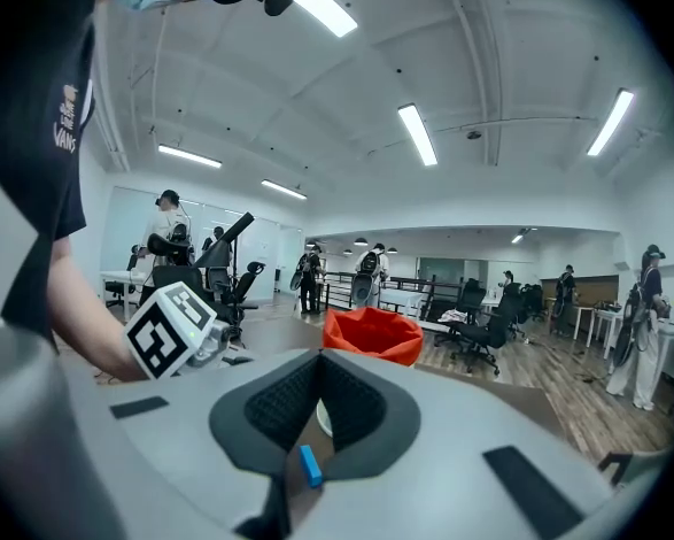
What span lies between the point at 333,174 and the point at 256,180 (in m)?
2.252

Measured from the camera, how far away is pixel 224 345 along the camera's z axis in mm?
176

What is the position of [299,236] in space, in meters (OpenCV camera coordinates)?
(-1.297, -1.167, 5.775)

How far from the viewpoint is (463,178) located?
289.6 cm

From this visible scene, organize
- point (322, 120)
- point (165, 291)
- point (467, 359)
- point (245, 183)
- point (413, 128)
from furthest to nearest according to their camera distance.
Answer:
point (245, 183) → point (322, 120) → point (467, 359) → point (413, 128) → point (165, 291)

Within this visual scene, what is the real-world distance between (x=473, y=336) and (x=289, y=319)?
217.9cm

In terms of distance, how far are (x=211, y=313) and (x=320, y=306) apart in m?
4.694

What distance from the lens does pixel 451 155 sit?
2756mm

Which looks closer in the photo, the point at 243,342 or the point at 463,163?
the point at 243,342

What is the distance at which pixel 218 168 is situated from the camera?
3.544 meters

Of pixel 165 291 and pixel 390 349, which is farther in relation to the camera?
pixel 390 349

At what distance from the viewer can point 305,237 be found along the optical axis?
5.895m

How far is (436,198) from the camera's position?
328.9 cm

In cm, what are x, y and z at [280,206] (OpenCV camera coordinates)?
(-176.9, -202.8, 511.2)

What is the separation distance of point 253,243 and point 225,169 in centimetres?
218.7

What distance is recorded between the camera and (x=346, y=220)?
4.836m

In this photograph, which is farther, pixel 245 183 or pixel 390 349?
pixel 245 183

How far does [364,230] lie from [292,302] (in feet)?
9.633

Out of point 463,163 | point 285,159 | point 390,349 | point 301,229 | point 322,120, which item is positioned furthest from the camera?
point 301,229

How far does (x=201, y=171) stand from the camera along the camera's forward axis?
3234 mm

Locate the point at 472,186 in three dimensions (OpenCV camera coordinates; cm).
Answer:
(272.7, -162.9, 279.3)

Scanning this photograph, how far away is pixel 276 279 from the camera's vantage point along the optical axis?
17.681 ft

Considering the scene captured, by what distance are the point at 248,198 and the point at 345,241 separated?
333.0 cm
